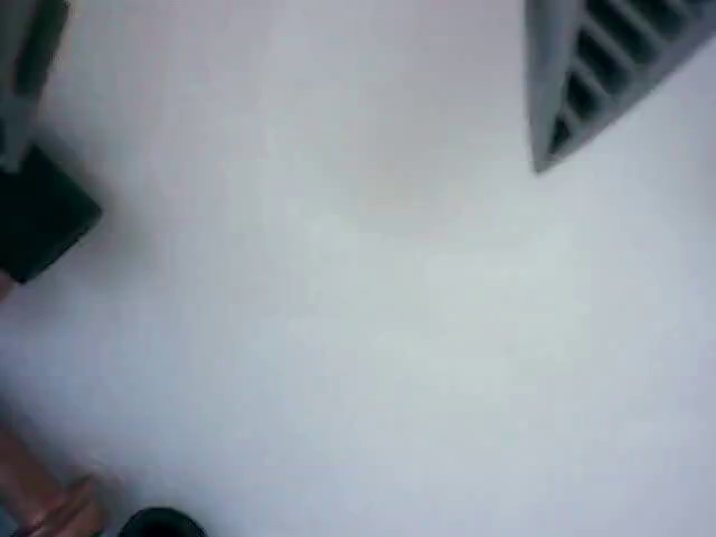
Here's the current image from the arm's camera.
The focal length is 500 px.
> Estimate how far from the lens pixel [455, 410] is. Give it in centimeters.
18.0cm
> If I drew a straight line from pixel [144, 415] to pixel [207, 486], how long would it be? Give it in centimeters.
3.1cm
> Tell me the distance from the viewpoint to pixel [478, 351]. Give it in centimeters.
18.9cm
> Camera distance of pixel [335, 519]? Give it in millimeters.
160mm
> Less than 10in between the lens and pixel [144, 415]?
yes
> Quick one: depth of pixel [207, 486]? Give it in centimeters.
16.1cm
